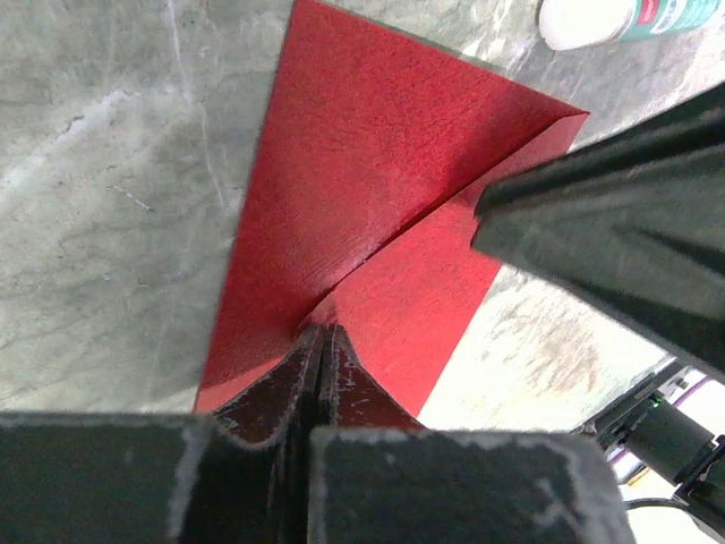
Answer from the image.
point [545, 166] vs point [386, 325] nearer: point [545, 166]
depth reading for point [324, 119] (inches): 4
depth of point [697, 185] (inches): 4
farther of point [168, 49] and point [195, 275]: point [195, 275]
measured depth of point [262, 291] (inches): 5
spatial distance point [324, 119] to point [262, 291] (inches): 2
